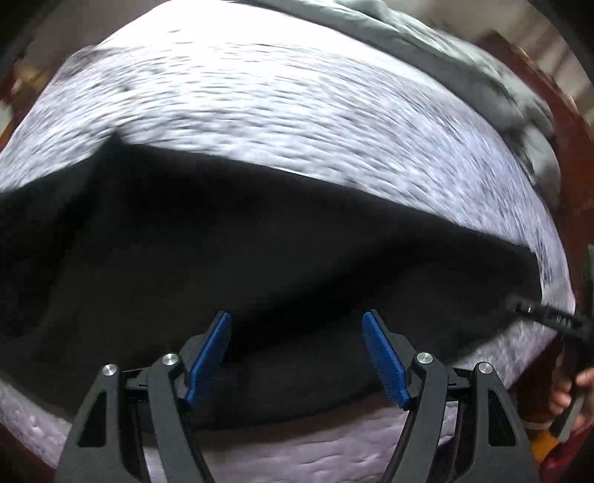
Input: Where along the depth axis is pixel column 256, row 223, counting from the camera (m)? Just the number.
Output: 0.162
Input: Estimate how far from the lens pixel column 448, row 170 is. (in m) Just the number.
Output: 0.275
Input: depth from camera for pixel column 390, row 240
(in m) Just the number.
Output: 0.185
